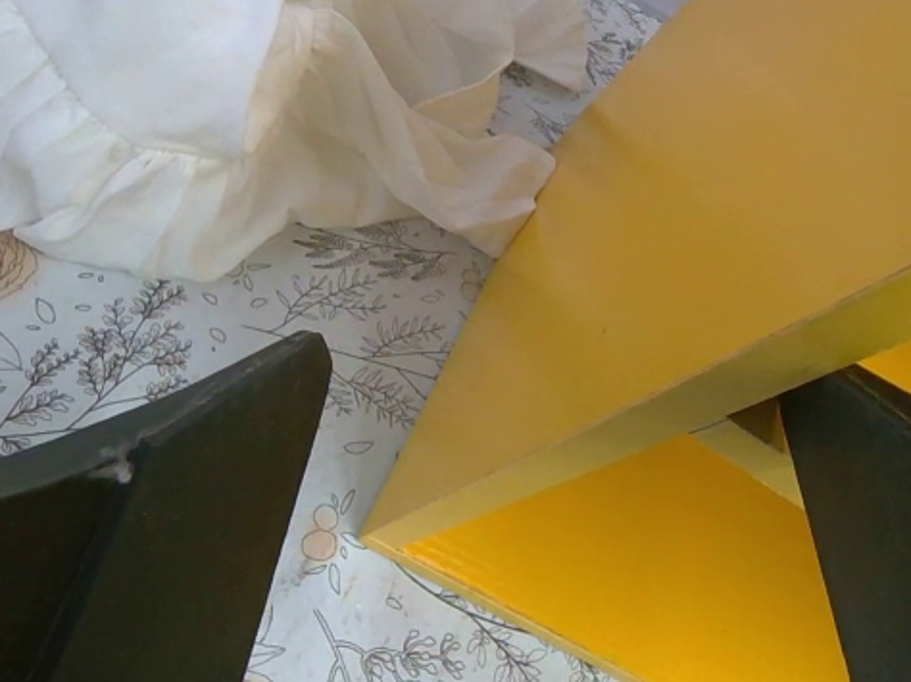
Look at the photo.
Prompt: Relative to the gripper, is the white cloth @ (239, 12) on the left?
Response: yes

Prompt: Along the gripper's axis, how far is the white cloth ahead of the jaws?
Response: 13.2 centimetres

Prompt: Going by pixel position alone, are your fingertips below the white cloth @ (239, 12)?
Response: yes

